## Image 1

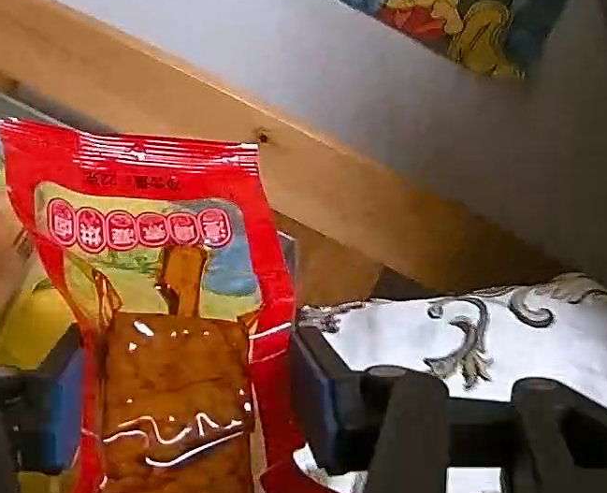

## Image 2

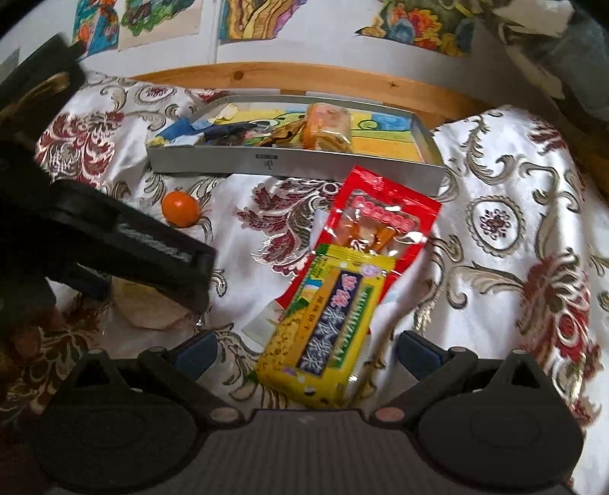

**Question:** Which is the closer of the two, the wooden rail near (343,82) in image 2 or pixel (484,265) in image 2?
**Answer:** Pixel (484,265) in image 2.

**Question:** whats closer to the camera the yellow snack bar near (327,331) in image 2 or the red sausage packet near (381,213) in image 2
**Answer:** The yellow snack bar.

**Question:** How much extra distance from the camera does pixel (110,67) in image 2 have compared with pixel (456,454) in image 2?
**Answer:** About 43.5 centimetres.

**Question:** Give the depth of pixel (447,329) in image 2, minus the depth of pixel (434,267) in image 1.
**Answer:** -27.1 centimetres.

